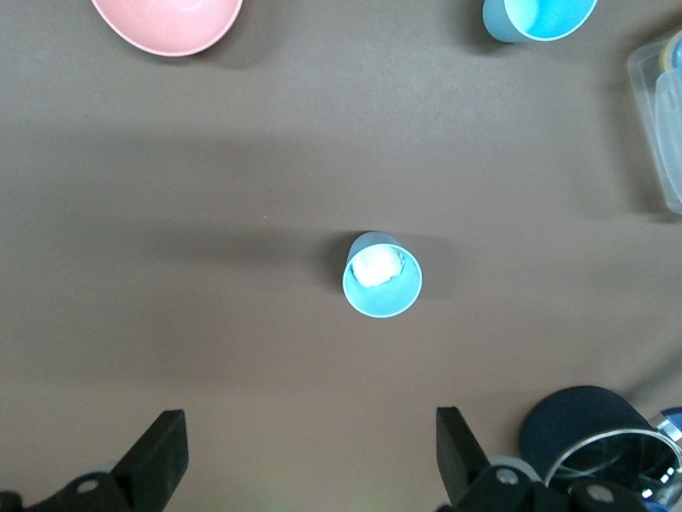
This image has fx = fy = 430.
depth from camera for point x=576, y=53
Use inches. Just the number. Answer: 17
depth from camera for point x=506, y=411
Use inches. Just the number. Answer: 22
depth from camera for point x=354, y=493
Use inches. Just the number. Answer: 24
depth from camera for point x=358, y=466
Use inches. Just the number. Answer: 23
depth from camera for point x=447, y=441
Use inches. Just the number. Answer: 5
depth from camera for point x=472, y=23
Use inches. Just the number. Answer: 16
